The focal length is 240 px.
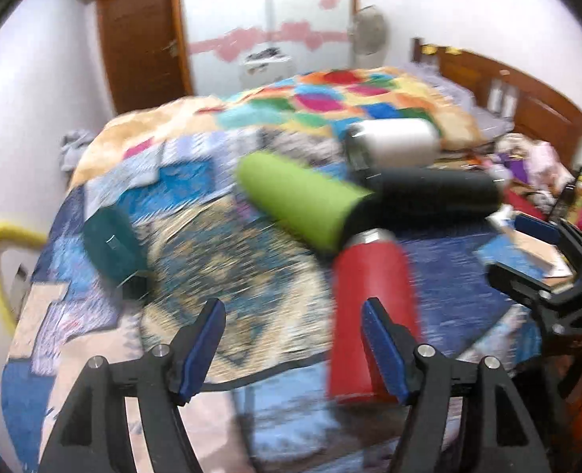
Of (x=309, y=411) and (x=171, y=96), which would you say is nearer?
(x=309, y=411)

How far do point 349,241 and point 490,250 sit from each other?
189 mm

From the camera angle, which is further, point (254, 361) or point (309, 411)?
point (254, 361)

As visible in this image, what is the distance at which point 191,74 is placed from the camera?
155.8 centimetres

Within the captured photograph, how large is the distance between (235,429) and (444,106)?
1191 mm

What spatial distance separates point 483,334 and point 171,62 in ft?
9.320

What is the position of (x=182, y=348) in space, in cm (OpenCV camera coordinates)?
(-3.8, 3.9, 7.3)

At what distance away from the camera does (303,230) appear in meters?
0.231

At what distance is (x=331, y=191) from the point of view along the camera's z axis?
0.209 m

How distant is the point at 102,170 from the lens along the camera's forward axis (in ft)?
1.594

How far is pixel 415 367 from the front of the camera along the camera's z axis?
2.53 inches

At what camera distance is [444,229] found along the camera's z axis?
25.1 centimetres

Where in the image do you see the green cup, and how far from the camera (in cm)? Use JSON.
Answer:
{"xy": [302, 202], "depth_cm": 22.2}

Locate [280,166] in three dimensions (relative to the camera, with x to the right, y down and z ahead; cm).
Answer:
(-1.2, -7.6, 25.8)

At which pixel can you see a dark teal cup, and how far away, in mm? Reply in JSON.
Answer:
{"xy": [112, 245], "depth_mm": 189}

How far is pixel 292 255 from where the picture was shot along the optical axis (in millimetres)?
237

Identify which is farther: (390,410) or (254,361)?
(254,361)

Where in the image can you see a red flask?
(373, 293)

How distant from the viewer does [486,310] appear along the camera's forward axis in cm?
16.7

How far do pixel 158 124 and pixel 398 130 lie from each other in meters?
0.690
